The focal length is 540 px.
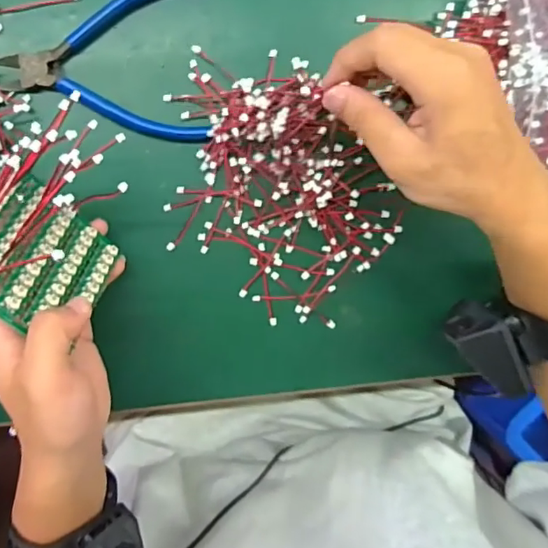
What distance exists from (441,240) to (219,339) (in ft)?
0.543

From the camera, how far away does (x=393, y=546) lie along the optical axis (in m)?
0.312

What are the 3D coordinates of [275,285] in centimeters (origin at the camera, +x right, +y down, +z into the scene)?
(0.0, 0.7, 37.5)

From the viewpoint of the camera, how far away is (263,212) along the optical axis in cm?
36.0

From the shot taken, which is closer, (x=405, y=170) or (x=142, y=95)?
(x=405, y=170)

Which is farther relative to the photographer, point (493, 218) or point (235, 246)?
point (235, 246)

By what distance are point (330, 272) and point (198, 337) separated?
0.102 metres

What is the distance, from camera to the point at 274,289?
0.375 metres

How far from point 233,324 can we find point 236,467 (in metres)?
0.166

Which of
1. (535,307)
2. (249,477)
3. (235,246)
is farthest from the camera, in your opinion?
(249,477)

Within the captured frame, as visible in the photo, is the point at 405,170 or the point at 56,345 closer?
the point at 56,345

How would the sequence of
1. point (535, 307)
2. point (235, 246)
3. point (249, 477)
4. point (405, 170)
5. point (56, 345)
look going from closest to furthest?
1. point (56, 345)
2. point (405, 170)
3. point (535, 307)
4. point (235, 246)
5. point (249, 477)

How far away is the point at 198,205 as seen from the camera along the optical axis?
14.01 inches

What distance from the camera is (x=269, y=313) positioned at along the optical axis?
1.242 ft

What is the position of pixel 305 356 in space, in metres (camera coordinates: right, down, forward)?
(0.021, 0.058, 0.385)

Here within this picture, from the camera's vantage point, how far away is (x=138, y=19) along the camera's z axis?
1.107 feet

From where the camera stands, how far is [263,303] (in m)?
0.376

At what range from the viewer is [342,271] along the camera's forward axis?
1.239 ft

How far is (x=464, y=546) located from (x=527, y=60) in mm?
283

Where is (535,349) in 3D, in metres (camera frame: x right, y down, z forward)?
(0.151, 0.043, 0.335)

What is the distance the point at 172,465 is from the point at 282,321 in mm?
189

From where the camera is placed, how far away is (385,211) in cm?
37.7

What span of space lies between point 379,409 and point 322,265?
0.227m
